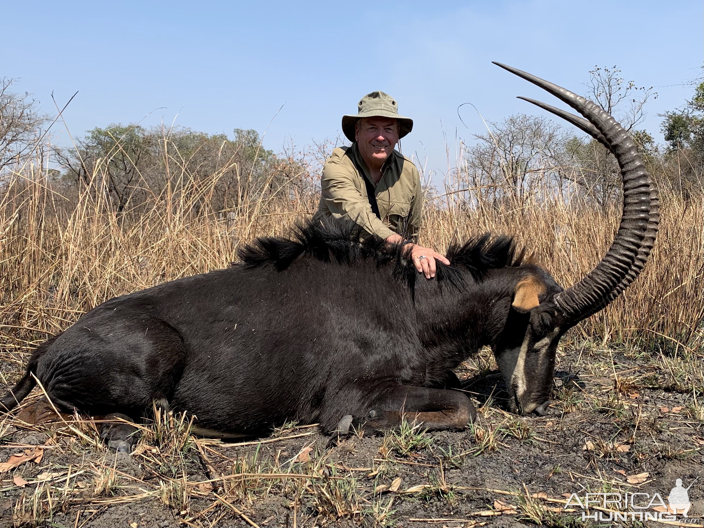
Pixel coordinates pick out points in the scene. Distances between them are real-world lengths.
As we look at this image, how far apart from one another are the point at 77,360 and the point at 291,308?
1370 millimetres

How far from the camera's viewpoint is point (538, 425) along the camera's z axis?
3.80 m

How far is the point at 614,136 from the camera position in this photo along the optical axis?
3.59m

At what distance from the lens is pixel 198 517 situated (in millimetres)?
2701

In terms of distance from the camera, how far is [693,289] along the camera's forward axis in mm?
5277

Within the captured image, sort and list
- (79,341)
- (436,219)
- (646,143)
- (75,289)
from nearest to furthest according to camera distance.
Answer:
(79,341) → (75,289) → (436,219) → (646,143)

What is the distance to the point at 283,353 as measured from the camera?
3684 millimetres

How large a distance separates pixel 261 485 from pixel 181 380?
39.7 inches

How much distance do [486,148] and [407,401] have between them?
6.43 metres

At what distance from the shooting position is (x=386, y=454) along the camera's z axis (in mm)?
3246

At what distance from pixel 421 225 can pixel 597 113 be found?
368 cm

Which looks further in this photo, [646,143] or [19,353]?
[646,143]

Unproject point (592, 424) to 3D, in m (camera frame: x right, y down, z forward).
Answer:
(1.61, 1.08, 3.75)

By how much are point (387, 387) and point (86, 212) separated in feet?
16.5

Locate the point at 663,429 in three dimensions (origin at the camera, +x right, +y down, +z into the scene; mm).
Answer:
(1994, 1057, 3576)

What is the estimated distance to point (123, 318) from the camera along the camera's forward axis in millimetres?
3600

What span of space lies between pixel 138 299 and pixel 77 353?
53cm

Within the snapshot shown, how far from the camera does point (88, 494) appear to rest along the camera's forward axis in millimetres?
2859

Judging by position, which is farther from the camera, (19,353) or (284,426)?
(19,353)

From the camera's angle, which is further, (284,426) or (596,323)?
(596,323)

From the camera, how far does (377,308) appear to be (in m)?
3.87

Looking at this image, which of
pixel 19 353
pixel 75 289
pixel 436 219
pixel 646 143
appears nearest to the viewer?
pixel 19 353

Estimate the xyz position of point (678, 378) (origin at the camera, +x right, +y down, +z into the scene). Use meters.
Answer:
(2.57, 0.91, 4.40)
